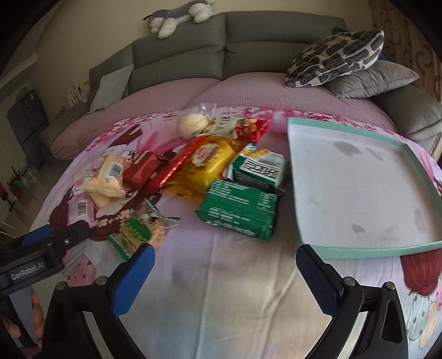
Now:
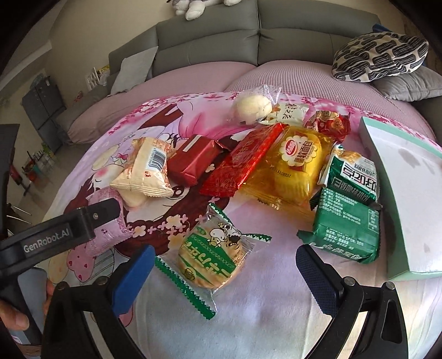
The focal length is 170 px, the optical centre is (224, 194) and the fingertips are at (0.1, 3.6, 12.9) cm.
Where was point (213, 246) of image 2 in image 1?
[141, 224]
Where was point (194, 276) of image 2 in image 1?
[128, 243]
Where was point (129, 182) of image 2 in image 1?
[95, 186]
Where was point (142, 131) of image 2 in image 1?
[111, 149]
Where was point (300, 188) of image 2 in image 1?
[202, 182]
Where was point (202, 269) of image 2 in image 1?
[133, 239]
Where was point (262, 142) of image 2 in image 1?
[183, 152]
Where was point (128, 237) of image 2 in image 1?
[94, 226]
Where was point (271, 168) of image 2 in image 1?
[183, 169]
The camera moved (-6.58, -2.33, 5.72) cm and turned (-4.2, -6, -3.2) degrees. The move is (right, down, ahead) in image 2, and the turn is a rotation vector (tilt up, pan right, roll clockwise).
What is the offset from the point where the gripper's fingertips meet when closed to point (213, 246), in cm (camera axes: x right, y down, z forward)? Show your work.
In image 1: (141, 224)
Lens distortion: too large to triangulate
Estimated depth ≈ 12.0 cm
Right of the camera = (x - centre x) × depth / focal length = (213 - 224) × 12.0 / 170 = -0.8 cm
Down from the camera = (y - centre y) × depth / focal length = (246 - 194) × 12.0 / 170 = 3.7 cm
From the fingertips = (right, down, depth) - fingertips = (-0.8, 3.7, 12.0) - (0.1, 3.6, 12.9) = (-0.9, 0.1, -0.9) cm
Between the fingers? yes
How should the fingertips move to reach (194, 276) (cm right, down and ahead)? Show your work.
In image 1: (128, 243)
Lens distortion: noticeable, but triangulation still works here
With the camera's turn undone = (128, 243) rotated by (4.2, 6, 3.2) degrees = (150, 223)
Shift in y = 223 - 276 = -53 px
Pixels from centre = 223 - 194 = 29 px
Depth = (focal length × move down - pixels from centre × move ahead) / shift = (170 × (-2.33) - 29 × 5.72) / (-53) = (-396.1 - 165.88) / (-53) = -561.98 / (-53) = 10.6 cm
Right of the camera ≈ -2.0 cm
Down from the camera ≈ 5.6 cm
From the fingertips = (right, down, depth) - fingertips = (-2.0, 5.6, 10.6) - (0.1, 3.6, 12.9) = (-2.1, 2.0, -2.3) cm
Between the fingers? maybe
